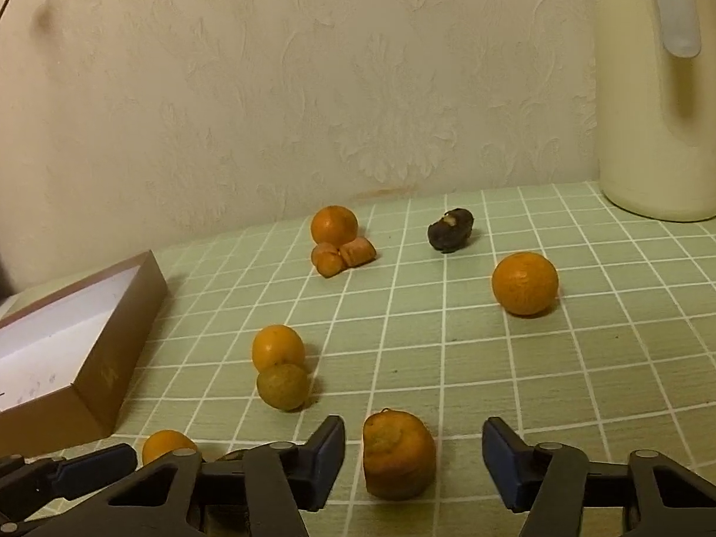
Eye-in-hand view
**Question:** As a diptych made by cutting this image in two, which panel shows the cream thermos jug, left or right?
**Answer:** right

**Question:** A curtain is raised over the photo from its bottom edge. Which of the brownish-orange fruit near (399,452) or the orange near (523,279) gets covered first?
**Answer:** the brownish-orange fruit

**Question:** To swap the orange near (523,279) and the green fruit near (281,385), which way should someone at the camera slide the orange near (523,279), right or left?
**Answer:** left

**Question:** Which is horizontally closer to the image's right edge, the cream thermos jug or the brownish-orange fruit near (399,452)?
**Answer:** the cream thermos jug

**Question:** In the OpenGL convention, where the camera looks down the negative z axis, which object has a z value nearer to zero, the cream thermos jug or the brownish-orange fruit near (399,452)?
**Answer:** the brownish-orange fruit

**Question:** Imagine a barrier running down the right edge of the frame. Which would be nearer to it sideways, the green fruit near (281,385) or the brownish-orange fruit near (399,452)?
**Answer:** the brownish-orange fruit

